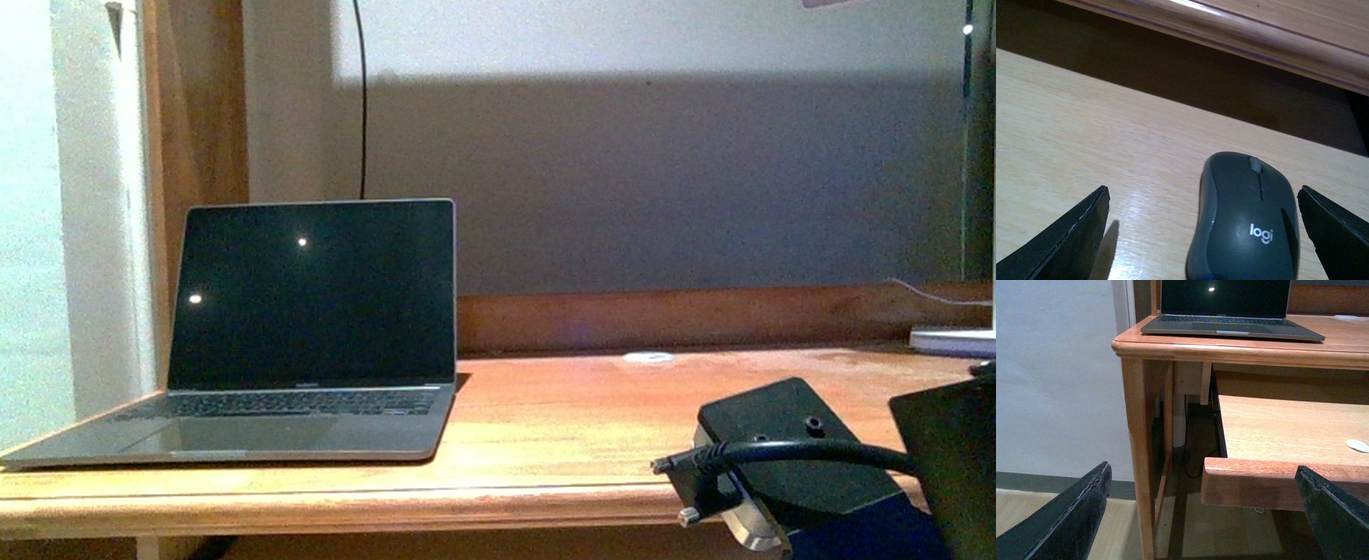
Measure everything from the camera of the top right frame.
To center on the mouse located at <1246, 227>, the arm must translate right.
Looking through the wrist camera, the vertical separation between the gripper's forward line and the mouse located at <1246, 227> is 0.7 inches down.
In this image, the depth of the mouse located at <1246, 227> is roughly 4.2 inches.
